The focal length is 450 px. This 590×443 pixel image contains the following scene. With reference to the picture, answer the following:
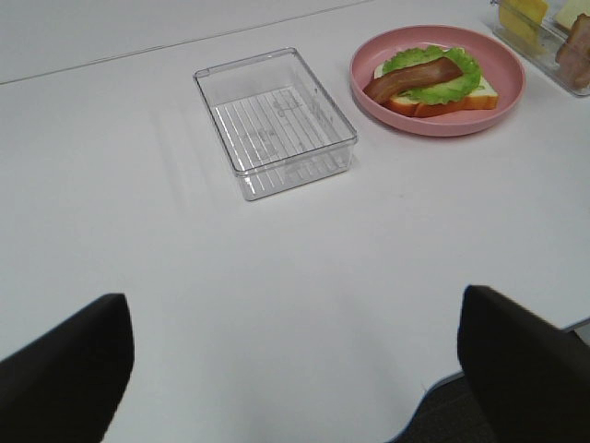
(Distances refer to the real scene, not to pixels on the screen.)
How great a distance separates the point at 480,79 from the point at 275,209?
300 mm

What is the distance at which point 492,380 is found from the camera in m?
0.105

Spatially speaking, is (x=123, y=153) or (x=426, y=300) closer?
(x=426, y=300)

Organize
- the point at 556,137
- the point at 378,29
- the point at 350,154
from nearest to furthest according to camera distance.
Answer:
the point at 350,154, the point at 556,137, the point at 378,29

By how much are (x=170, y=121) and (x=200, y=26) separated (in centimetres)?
23.0

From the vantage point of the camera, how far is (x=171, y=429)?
333 mm

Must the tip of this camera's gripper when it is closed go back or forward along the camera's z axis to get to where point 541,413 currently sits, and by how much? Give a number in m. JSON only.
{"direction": "back", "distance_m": 0.034}

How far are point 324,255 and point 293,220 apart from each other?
2.05 inches

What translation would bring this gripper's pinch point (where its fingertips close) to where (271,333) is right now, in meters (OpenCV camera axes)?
(-0.018, 0.078, 0.257)

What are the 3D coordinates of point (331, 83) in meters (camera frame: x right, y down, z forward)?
(0.051, -0.157, 0.607)

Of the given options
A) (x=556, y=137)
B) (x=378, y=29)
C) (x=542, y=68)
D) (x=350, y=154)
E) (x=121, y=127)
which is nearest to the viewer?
(x=350, y=154)

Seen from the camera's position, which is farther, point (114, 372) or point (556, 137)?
point (556, 137)

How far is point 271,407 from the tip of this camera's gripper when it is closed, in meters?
0.251

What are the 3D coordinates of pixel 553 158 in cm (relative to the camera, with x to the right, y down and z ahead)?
(28.3, -4.7, 49.9)

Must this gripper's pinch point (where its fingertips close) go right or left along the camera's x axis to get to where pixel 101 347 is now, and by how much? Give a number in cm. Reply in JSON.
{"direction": "left", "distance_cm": 4.3}

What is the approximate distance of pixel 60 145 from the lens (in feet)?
1.782

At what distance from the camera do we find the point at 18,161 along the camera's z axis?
0.528 metres

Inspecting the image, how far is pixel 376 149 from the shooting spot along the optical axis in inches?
20.42

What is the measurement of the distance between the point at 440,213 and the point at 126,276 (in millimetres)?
307

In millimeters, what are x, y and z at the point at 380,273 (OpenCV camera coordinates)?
(79, 65, 411)

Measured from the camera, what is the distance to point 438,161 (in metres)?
0.502

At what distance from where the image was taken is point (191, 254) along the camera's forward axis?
434mm

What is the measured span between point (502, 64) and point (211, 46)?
15.79 inches

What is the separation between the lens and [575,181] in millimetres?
475

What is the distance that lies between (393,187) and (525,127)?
0.614 ft

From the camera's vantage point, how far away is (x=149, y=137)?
1.797 feet

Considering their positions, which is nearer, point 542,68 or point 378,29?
point 542,68
